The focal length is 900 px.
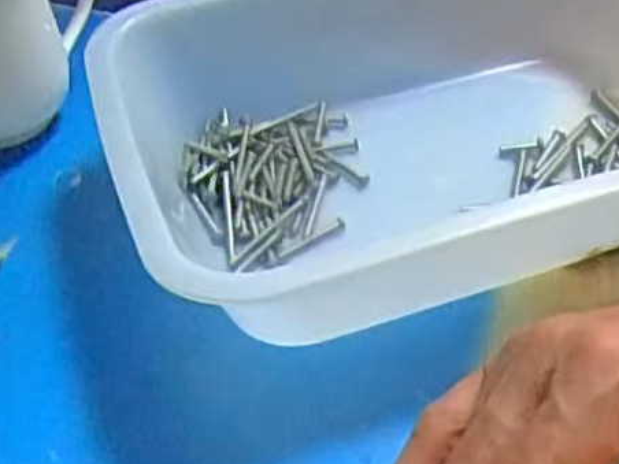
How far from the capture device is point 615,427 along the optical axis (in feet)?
0.751

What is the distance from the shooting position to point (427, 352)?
14.61 inches

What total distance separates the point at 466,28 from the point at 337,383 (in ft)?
0.758

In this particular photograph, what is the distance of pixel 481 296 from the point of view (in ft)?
1.268

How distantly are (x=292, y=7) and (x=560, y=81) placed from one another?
152 millimetres

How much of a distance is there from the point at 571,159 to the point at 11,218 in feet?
0.896

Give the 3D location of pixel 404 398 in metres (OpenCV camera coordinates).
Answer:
(0.039, 0.067, 0.358)

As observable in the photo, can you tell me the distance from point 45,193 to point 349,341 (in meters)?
0.183

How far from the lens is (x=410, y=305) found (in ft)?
1.255

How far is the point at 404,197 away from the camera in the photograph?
428 mm

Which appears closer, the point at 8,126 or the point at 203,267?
the point at 203,267

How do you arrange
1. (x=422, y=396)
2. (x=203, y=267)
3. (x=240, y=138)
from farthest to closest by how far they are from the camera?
1. (x=240, y=138)
2. (x=203, y=267)
3. (x=422, y=396)

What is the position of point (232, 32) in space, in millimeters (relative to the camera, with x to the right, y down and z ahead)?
(-38, -104, 487)

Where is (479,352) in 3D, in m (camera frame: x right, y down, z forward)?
(0.072, 0.051, 0.372)

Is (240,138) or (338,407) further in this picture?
(240,138)

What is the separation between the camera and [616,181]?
0.339 metres

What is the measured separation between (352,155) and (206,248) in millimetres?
92

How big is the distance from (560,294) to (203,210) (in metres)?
0.174

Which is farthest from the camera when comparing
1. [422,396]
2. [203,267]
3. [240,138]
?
[240,138]

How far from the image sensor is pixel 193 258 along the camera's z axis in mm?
419

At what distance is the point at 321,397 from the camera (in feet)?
1.188

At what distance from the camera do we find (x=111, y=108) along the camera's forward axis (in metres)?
0.401

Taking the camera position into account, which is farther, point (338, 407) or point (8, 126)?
point (8, 126)
